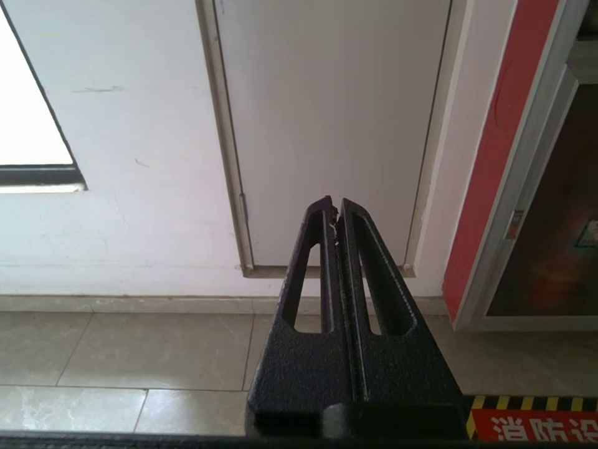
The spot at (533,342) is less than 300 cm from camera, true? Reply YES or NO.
YES
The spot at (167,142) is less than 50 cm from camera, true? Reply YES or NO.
NO
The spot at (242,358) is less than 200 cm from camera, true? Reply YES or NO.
YES
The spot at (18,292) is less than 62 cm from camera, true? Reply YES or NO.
NO
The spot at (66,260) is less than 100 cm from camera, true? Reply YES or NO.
NO
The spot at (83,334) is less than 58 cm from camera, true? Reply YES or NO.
NO
